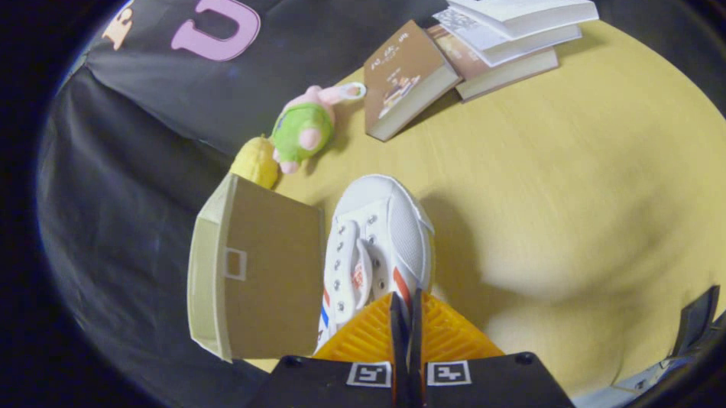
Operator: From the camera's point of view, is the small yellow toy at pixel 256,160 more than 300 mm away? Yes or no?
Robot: yes
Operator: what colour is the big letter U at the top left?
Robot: The letter U is a light purple-pink.
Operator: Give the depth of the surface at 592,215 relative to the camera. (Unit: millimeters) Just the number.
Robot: 160
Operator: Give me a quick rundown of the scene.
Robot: A fisheye view looks down on a yellow surface with dark fabric around it. There's a sneaker near the gripper, an open box beside it, a couple of plush-looking toys and several books. Some letter shapes sit on the dark fabric at the top left.
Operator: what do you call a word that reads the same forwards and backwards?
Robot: It's called a palindrome.
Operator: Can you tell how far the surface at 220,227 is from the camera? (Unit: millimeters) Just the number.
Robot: 265
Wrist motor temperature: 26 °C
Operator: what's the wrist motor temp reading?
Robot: The wrist motor temperature is 26 °C.
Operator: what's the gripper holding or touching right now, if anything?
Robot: Looks like the white shoe
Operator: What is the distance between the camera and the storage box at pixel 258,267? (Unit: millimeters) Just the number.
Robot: 283
